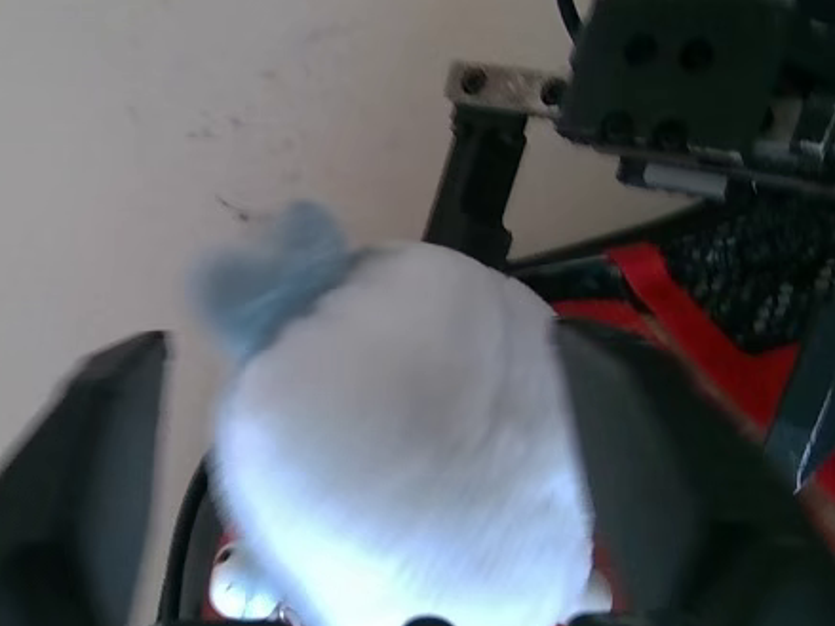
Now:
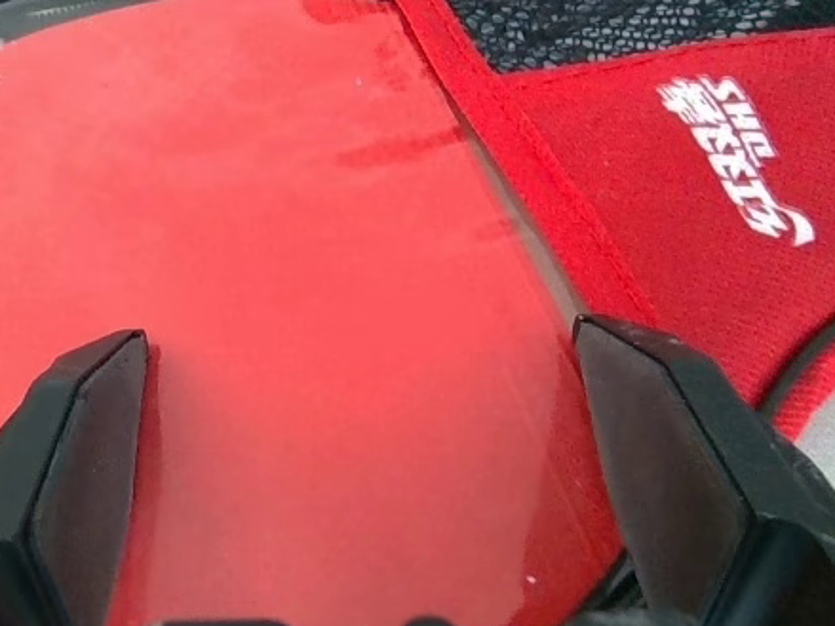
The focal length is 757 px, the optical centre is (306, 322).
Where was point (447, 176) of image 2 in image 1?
hidden
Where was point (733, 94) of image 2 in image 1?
out of view
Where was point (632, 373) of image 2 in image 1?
on the gripper
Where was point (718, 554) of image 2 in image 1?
on the gripper
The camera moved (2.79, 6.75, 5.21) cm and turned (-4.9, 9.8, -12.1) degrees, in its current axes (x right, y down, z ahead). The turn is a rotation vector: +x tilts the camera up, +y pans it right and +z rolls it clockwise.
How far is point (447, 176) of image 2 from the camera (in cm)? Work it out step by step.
Match in image 1: hidden, so can't triangulate
Depth by eye ~ 14.9 cm
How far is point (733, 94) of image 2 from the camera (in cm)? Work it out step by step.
Match in image 1: out of view, so can't triangulate
Depth by eye ~ 15.6 cm
